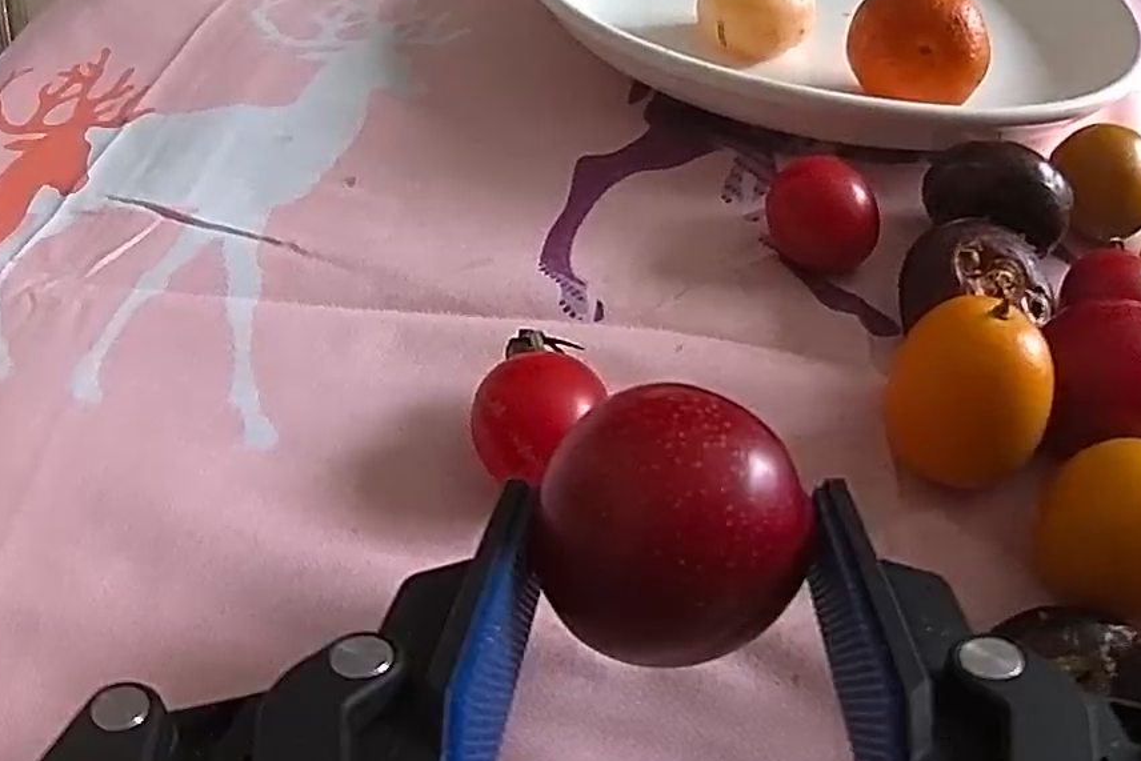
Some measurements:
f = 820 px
1. Quick check: width of the dark red fruit located at [672, 509]? Measure in centimetres. A rough figure will do.
about 4 cm
2. how far away is the dark red fruit located at [672, 509] from the camera in this shot
Measure in centimetres. A rough figure will do.
about 10 cm
